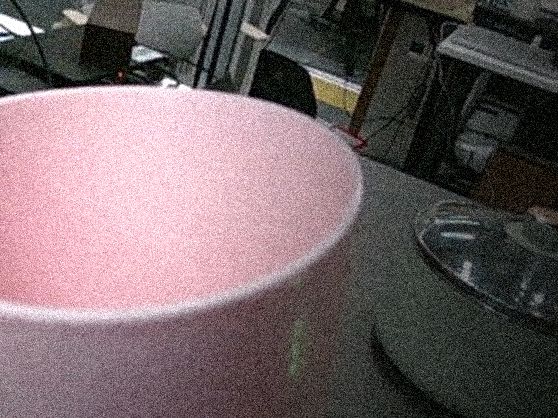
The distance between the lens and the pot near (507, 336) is 75 cm.
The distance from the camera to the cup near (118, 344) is 8 cm.
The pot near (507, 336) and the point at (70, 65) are 80 cm apart.
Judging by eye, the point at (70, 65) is 123 cm from the camera.
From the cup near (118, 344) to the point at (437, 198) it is 123 cm.
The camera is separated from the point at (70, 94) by 13 cm.
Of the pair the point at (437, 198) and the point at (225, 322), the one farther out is the point at (437, 198).
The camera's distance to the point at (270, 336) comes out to 9 cm.
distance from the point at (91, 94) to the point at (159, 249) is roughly 3 cm
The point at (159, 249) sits 14 cm from the camera.
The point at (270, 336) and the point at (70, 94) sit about 6 cm from each other.
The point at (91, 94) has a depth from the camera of 13 cm.
